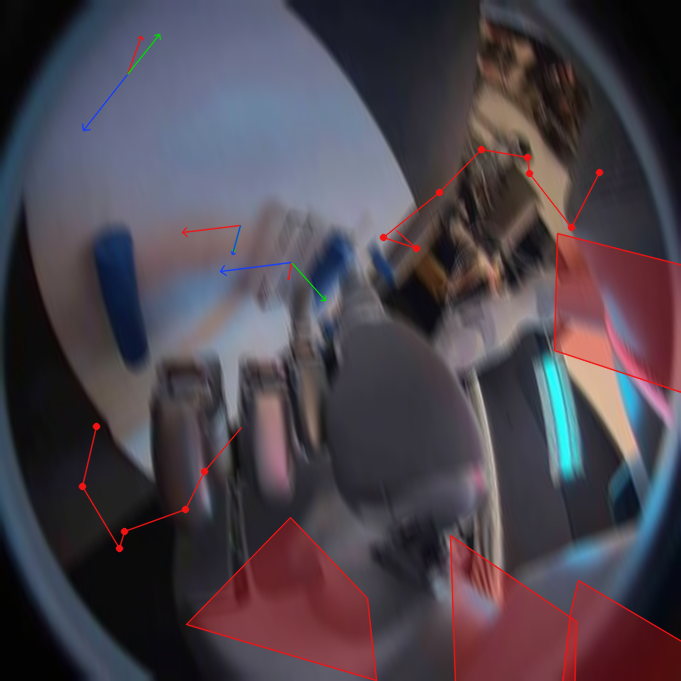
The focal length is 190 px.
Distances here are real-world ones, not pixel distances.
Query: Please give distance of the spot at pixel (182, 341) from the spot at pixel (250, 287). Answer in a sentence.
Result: The straight-line distance between the spot at pixel (182, 341) and the spot at pixel (250, 287) is 5.4 cm.
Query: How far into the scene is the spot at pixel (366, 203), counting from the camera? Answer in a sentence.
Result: The distance from the camera to the spot at pixel (366, 203) is 16.1 cm.
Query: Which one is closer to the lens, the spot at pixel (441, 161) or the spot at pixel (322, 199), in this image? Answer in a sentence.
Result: In the depth comparison of the spot at pixel (441, 161) and the spot at pixel (322, 199), the closer one is the spot at pixel (322, 199).
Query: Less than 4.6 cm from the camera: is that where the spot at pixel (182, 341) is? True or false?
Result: False.
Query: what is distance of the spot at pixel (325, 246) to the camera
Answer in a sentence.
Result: The spot at pixel (325, 246) has a depth from the camera of 12.7 cm.
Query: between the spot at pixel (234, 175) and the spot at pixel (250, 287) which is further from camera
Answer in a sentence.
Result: In terms of distance to the camera, between the spot at pixel (234, 175) and the spot at pixel (250, 287) the larger belongs to the spot at pixel (250, 287).
